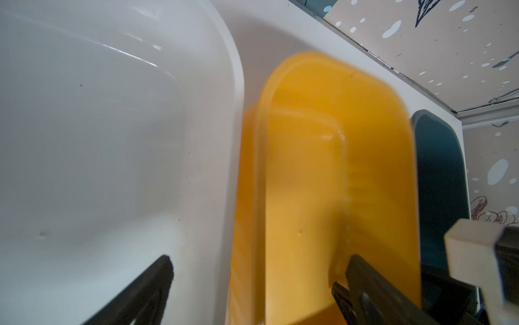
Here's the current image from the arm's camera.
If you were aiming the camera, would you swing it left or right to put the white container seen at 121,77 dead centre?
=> left
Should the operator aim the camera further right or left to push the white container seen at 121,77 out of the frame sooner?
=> right
